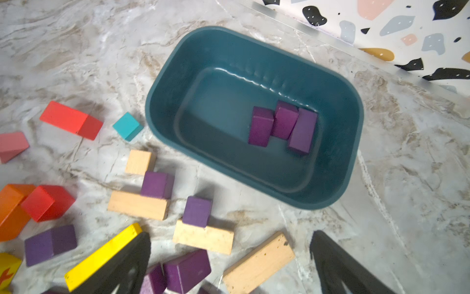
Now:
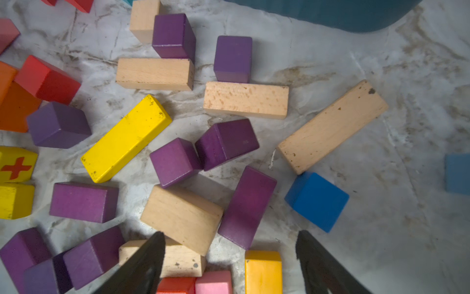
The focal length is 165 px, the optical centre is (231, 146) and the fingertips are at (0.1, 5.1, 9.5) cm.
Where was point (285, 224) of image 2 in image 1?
out of view
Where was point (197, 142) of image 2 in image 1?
[164, 265]
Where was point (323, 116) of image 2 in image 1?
[254, 258]
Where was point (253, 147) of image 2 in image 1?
[206, 274]
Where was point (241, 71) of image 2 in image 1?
[201, 221]
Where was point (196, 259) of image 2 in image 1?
out of view
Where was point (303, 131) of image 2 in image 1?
[240, 268]
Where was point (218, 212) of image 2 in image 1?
out of view
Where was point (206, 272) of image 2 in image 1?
out of view
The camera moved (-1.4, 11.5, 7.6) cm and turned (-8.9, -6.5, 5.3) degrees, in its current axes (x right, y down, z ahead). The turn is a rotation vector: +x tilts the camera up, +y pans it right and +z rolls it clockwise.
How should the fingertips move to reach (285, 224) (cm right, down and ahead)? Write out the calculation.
Same point in image 1: out of view, so can't triangulate
Depth ≈ 14.5 cm
Right of the camera ≈ 4.8 cm
Down from the camera ≈ 6.4 cm
From the fingertips = (right, down, depth) - fingertips = (4.8, 6.4, 14.5) - (0.1, 5.1, 9.5) = (4.7, 1.3, 5.0) cm
Is that point where the fingertips would close? no
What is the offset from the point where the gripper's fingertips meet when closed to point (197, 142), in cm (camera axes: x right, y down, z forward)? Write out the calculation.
Same point in image 1: (164, 265)
Lens distortion: small, but non-square pixels can throw off triangulation
Depth ≈ 15.4 cm
Right of the camera = (x - centre x) * depth / focal length = (197 - 231) * 15.4 / 165 = -3.2 cm
Down from the camera = (y - centre y) * depth / focal length = (142 - 146) * 15.4 / 165 = -0.4 cm
From the fingertips = (right, down, depth) - fingertips = (-3.2, -0.4, 15.4) - (0.1, 5.1, 9.5) = (-3.3, -5.5, 5.9) cm
Is that point where the fingertips would close? no
